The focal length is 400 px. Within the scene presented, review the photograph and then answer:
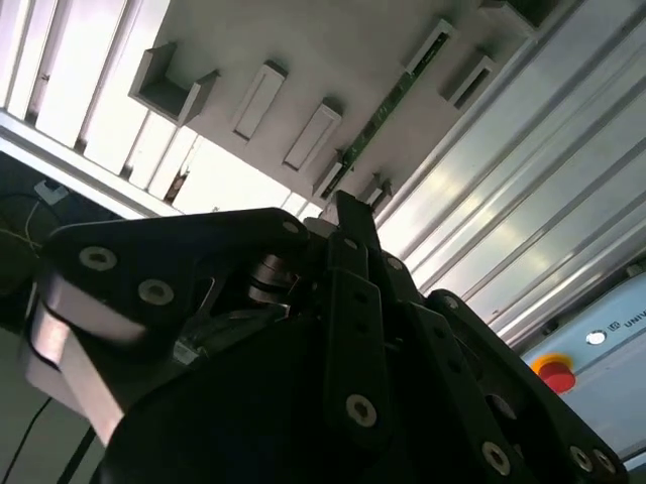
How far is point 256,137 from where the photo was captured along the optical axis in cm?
30.2

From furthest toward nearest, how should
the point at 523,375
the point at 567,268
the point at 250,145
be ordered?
the point at 567,268 → the point at 250,145 → the point at 523,375

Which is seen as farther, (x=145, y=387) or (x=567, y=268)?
(x=567, y=268)

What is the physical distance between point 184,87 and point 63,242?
24.4 cm

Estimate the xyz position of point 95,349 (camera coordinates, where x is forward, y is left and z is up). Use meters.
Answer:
(0.071, 0.041, -0.020)

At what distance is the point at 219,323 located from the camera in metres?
0.099

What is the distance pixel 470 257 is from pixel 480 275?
0.079ft

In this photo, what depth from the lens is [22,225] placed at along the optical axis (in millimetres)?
1314

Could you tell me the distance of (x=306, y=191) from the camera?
0.324 meters

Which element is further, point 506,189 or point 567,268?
point 567,268

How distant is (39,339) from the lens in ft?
0.253

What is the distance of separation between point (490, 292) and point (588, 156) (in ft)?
0.473

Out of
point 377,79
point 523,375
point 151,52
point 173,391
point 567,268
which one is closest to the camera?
point 173,391

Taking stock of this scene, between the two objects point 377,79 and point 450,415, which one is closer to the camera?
point 450,415

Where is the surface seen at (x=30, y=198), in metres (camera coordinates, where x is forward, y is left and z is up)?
(1.259, 0.926, 0.130)

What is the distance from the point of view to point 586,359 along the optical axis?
1.217ft

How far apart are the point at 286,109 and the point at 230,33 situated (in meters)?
0.061

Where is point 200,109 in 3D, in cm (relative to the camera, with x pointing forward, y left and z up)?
(28.9, 8.8, 9.4)

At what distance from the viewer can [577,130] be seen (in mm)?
296

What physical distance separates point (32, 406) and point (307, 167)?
5.339 ft

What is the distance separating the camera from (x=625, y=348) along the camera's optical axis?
0.365m

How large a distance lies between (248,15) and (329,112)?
8.1 centimetres

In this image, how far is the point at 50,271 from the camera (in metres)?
0.070
